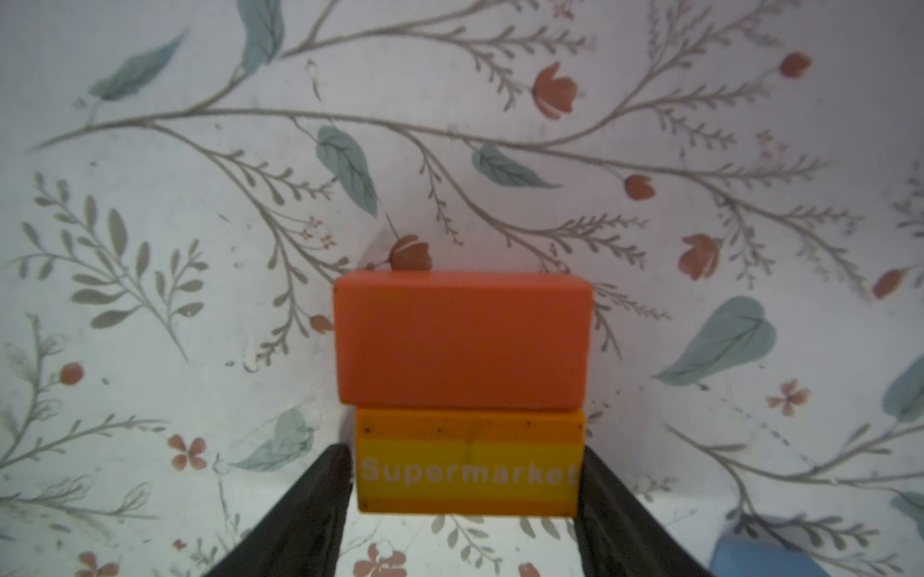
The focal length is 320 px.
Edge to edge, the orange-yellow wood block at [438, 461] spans 0.027 metres.
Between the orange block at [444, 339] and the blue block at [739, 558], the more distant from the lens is the blue block.
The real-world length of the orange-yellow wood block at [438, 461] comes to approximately 0.056 metres.
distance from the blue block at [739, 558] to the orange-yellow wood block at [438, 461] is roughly 0.097 metres
